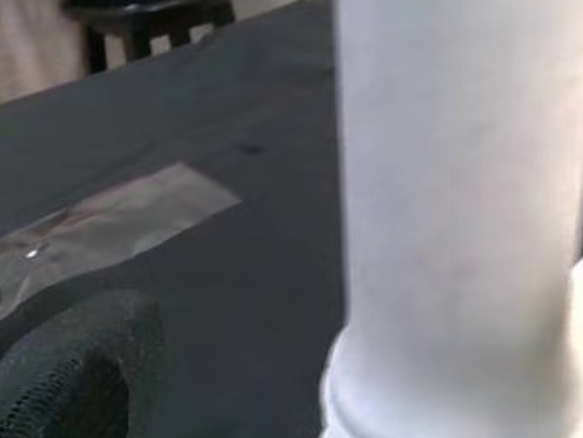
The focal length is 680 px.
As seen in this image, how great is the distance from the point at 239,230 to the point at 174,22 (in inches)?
25.45

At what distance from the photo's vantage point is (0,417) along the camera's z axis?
6.7 cm

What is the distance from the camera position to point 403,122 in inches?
3.54

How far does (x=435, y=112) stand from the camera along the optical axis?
87 mm

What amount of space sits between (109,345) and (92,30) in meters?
0.966

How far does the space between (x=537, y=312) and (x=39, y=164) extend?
0.381 meters

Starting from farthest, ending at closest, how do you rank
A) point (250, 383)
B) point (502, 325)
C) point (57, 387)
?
point (250, 383) → point (502, 325) → point (57, 387)

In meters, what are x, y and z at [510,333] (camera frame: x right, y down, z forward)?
(0.033, 0.017, 0.100)

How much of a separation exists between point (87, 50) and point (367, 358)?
0.958 meters

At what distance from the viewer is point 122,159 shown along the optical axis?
42.1cm

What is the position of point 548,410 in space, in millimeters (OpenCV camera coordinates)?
(42, 31, 107)

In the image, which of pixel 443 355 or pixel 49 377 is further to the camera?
pixel 443 355

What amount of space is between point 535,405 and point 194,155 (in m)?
0.335

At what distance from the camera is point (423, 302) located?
0.326 ft

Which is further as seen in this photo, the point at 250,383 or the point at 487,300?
the point at 250,383

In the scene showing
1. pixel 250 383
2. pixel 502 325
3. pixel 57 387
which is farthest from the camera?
pixel 250 383

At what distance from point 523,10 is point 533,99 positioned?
0.038 ft

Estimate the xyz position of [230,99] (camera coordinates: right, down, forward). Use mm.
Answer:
(-45, -89, 505)

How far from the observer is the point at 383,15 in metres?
0.086

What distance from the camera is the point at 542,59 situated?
84mm

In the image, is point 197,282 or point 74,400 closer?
point 74,400

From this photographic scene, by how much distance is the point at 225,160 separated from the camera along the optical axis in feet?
1.339

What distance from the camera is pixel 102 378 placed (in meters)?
0.078
